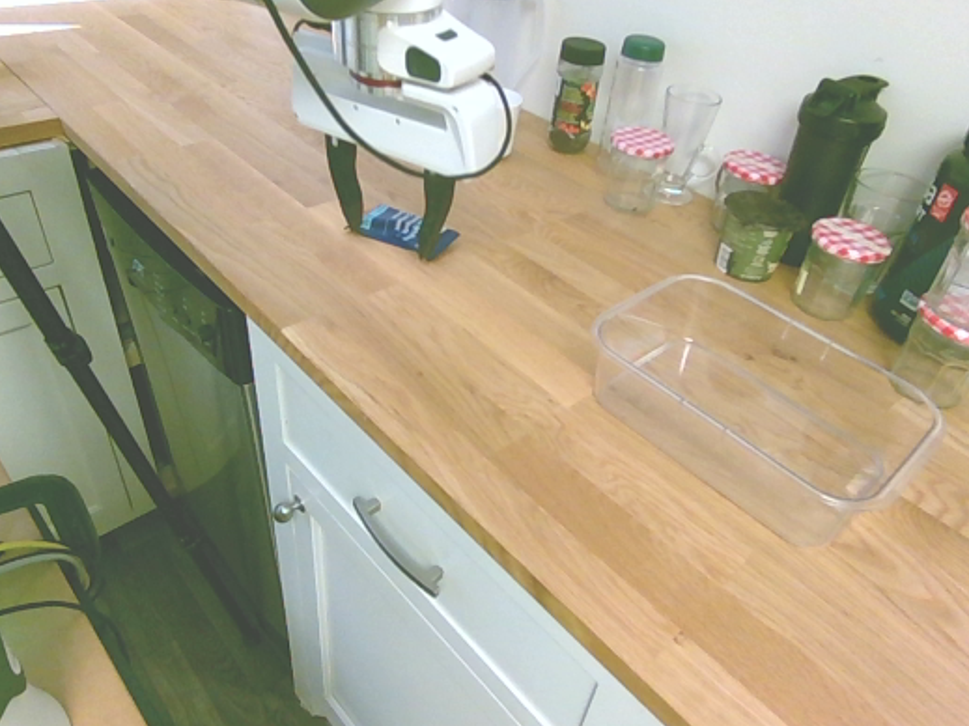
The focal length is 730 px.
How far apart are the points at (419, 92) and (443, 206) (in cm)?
11.1
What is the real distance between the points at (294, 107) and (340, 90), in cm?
5.9
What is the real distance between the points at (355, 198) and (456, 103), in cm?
17.8
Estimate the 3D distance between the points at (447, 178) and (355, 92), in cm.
10.6
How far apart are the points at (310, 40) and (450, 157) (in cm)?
16.3
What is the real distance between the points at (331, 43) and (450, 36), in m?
0.121
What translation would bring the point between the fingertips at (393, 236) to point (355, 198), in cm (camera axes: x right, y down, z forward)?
-3.5, -3.5, -0.7
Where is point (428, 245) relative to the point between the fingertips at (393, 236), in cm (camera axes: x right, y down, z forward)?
3.7, 1.3, -3.2
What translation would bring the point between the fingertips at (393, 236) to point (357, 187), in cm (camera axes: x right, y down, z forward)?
-3.2, -4.5, -1.1
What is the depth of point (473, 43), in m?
0.566
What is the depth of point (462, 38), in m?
0.566
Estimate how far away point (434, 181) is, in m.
0.633
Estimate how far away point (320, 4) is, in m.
0.463
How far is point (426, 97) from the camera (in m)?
0.583
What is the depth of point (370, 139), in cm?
63.4
